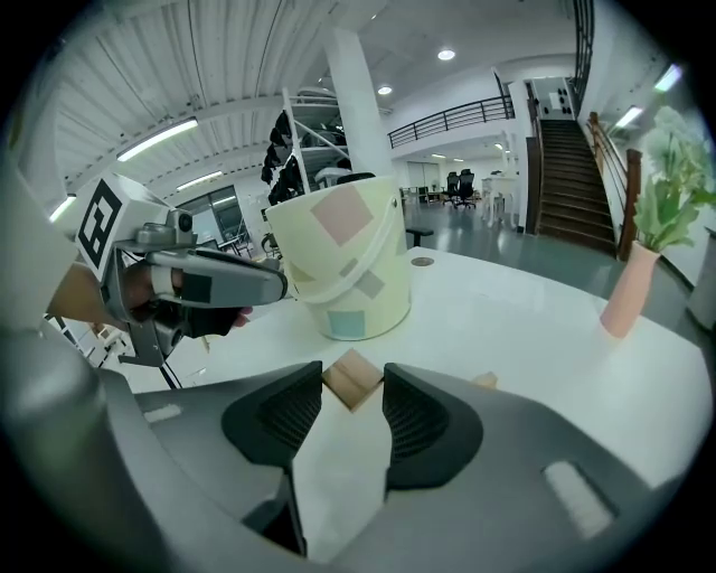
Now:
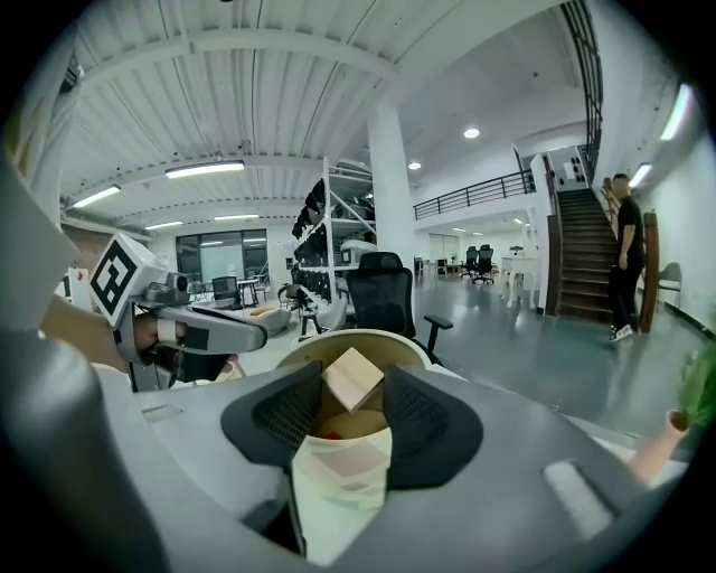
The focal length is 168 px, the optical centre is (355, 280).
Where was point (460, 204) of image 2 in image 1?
[437, 129]
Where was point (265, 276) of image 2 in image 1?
[244, 234]
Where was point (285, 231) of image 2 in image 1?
[254, 180]
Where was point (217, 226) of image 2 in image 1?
[182, 197]
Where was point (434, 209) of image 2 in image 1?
[410, 136]
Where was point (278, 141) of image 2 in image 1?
[228, 87]
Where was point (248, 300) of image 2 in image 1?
hidden
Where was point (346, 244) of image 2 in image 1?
[320, 174]
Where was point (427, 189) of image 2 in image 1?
[401, 115]
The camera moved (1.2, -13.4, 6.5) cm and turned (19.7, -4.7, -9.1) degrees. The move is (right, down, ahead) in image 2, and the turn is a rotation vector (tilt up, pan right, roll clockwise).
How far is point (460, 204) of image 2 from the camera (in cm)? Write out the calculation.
Same point in image 1: (437, 129)
Lens distortion: too large to triangulate
Depth ≈ 506.3 cm
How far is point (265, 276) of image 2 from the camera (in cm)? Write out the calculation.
Same point in image 1: (244, 234)
Lens distortion: too large to triangulate
Depth ≈ 443.9 cm
